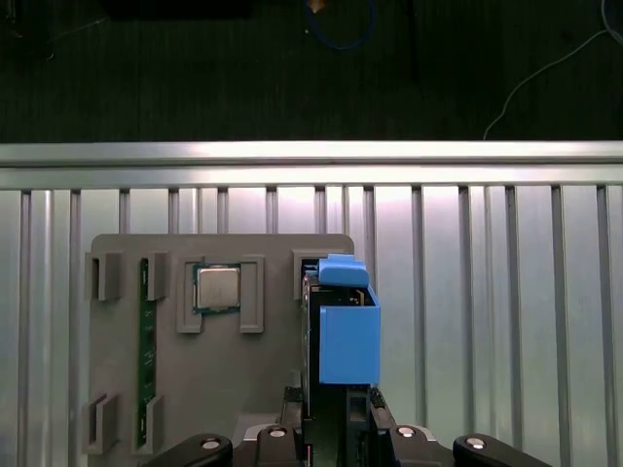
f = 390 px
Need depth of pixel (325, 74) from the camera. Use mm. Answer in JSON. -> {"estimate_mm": 1145}
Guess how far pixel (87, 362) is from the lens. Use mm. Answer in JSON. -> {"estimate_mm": 302}
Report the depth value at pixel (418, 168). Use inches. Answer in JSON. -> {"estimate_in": 12.5}
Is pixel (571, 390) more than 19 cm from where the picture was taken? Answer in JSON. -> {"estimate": true}
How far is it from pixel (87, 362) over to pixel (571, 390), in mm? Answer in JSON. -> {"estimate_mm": 394}
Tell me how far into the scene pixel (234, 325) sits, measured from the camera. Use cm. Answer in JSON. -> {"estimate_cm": 30.0}
